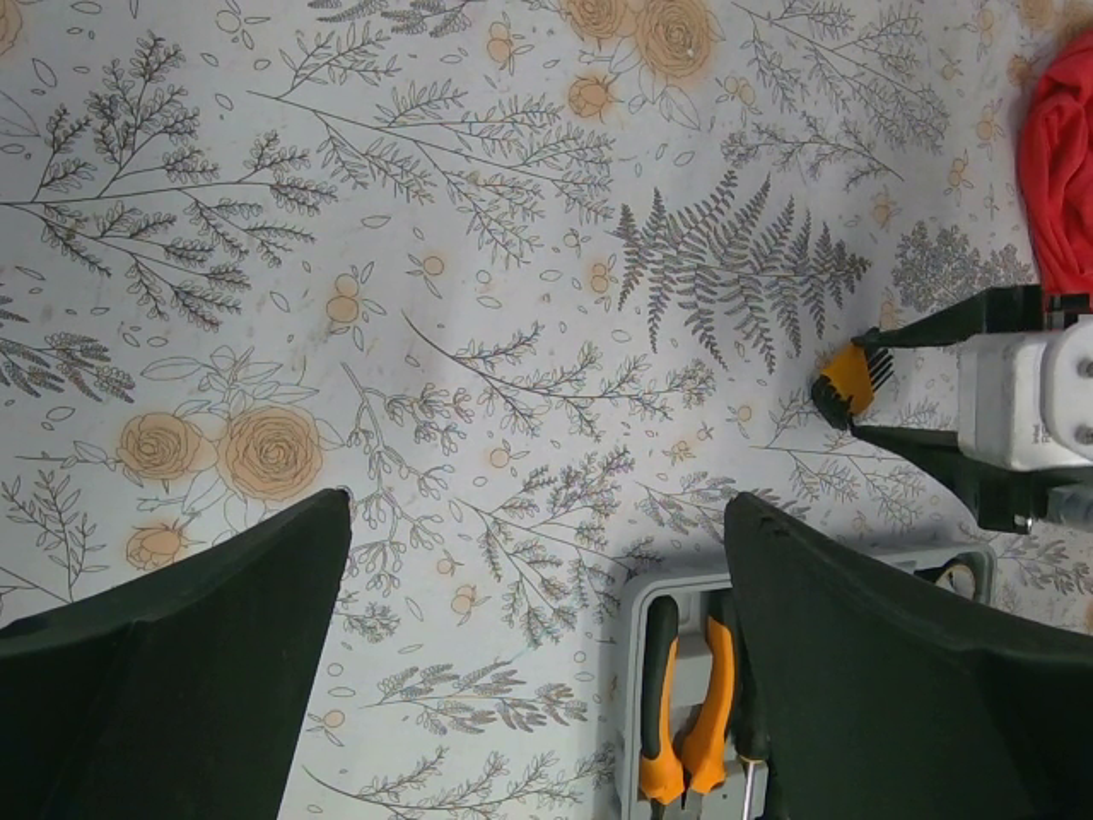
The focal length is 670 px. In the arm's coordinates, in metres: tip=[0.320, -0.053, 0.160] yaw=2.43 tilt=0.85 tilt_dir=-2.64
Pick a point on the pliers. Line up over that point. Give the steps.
Pliers: pixel (673, 781)
Where the gripper would land: (411, 430)
Error right in the picture ≈ 0.121 m
Error up in the picture ≈ -0.177 m
Picture right, in the arm's axes = (cos(yaw), sin(yaw)) = (cos(2.43), sin(2.43)) = (-0.757, 0.653)
Picture up, in the arm's axes = (-sin(yaw), cos(yaw)) = (-0.653, -0.757)
Move = error right · picture right + error up · picture up = 0.121 · (-0.757, 0.653) + (-0.177) · (-0.653, -0.757) = (0.024, 0.213) m
Goal = tip + move = (0.320, -0.053) + (0.024, 0.213) = (0.344, 0.160) m
Length of the move = √(0.024² + 0.213²) = 0.214 m
Lined up already (within 0.02 m)? 0.214 ≥ 0.02, so no
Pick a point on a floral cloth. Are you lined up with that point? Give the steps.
Floral cloth: pixel (509, 272)
Where the gripper would land: (411, 430)
Error right in the picture ≈ 0.044 m
Error up in the picture ≈ 0.070 m
Picture right, in the arm's axes = (cos(yaw), sin(yaw)) = (cos(2.43), sin(2.43)) = (-0.757, 0.653)
Picture up, in the arm's axes = (-sin(yaw), cos(yaw)) = (-0.653, -0.757)
Move = error right · picture right + error up · picture up = 0.044 · (-0.757, 0.653) + 0.070 · (-0.653, -0.757) = (-0.079, -0.024) m
Goal = tip + move = (0.320, -0.053) + (-0.079, -0.024) = (0.241, -0.077) m
Length of the move = √((-0.079)² + (-0.024)²) = 0.083 m
Lined up (within 0.02 m)? 0.083 ≥ 0.02, so no
